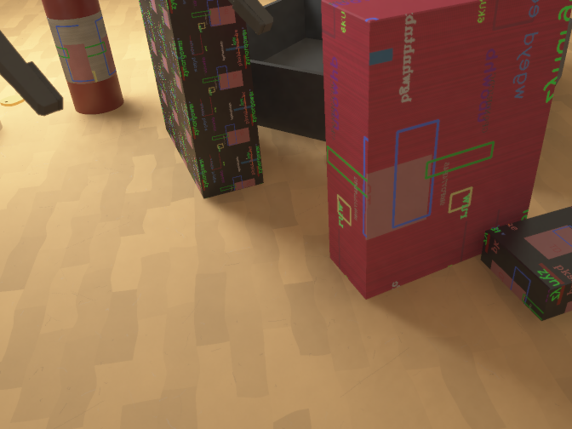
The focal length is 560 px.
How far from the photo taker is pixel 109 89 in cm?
69.9

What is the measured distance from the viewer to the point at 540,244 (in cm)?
39.0

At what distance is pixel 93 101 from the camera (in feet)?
2.29

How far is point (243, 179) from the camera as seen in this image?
532 millimetres

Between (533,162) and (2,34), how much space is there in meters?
0.34

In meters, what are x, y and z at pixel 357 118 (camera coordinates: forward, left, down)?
(0.331, -0.043, -0.057)

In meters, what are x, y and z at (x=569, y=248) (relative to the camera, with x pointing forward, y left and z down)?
(0.385, -0.201, 0.024)

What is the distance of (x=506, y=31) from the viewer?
0.33 meters

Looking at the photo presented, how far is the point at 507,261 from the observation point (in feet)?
1.28

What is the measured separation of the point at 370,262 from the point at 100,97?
45.9 centimetres

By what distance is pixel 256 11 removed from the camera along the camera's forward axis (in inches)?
10.53

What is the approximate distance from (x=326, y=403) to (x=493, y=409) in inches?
3.83

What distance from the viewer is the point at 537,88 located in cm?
36.5

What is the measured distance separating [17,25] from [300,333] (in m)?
0.95

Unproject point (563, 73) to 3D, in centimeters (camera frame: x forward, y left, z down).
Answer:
(72.2, -36.9, -18.8)

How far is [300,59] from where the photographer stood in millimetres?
819

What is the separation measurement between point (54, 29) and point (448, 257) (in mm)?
513

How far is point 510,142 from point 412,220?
88mm
